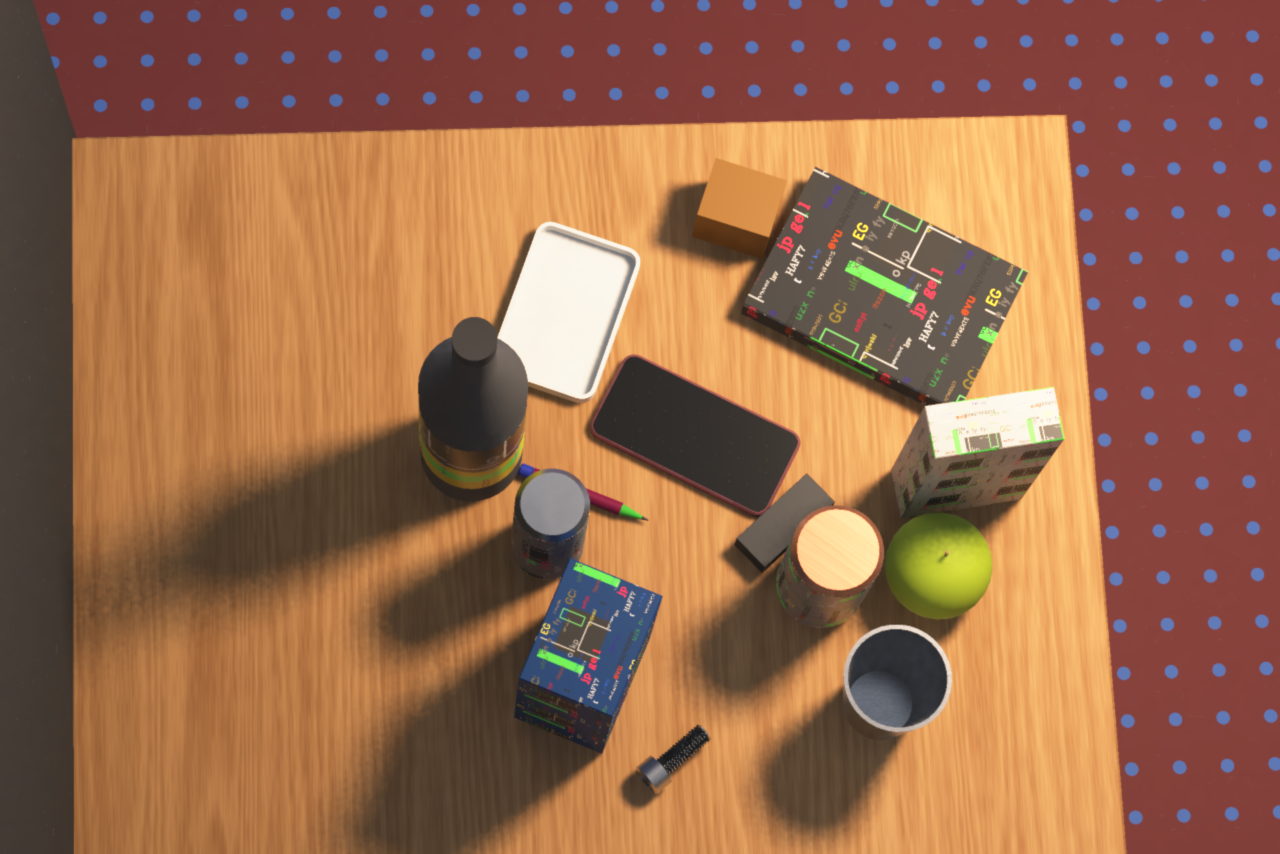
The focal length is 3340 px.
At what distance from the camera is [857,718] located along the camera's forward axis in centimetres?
237.0

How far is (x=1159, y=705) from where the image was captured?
3180mm

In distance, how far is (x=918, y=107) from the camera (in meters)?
3.32

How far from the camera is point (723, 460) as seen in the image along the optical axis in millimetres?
2482

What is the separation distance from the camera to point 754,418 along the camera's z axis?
2.49m

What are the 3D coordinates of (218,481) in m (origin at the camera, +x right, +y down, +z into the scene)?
(-0.311, 0.040, 2.465)

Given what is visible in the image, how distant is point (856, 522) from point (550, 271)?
1.078 ft

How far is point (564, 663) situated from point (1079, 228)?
117.9 cm

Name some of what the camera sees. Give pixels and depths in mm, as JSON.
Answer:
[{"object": "phone", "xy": [695, 435], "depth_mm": 2486}, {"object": "box", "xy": [976, 452], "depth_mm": 2314}]

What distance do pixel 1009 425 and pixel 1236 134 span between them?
1106mm

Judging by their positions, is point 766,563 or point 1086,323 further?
point 1086,323

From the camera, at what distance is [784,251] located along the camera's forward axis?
8.233 ft

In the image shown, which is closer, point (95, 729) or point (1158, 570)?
point (95, 729)

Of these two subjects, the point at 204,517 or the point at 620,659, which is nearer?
the point at 620,659

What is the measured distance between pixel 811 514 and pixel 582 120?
102.0cm

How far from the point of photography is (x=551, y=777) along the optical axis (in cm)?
242.3

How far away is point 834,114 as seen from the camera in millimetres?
3313

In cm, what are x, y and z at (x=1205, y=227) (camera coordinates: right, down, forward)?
(55.9, -19.7, 330.5)
